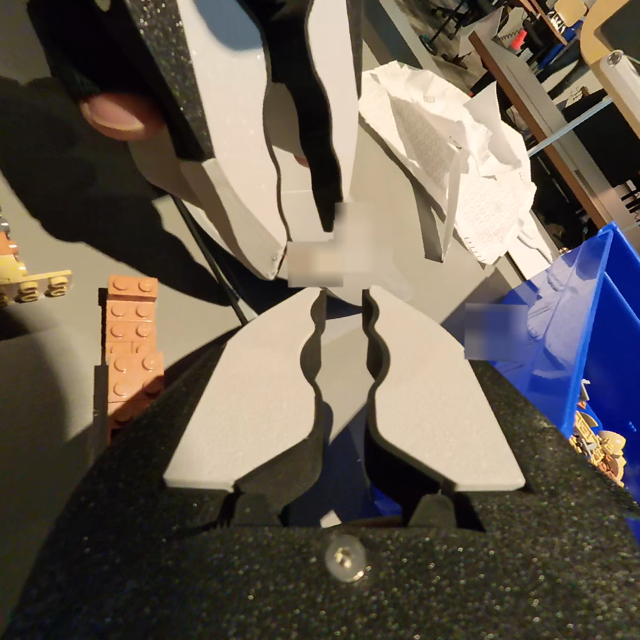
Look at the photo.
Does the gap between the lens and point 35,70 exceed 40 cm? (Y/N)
N
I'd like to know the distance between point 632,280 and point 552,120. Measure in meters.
Approximately 1.762 m.
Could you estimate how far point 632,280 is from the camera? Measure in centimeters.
27.6 cm from the camera.
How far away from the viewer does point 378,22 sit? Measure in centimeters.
Close to 46.2 cm.
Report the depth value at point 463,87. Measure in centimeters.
It's about 361.1 cm away.
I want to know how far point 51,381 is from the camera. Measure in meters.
I'd estimate 0.126 m.
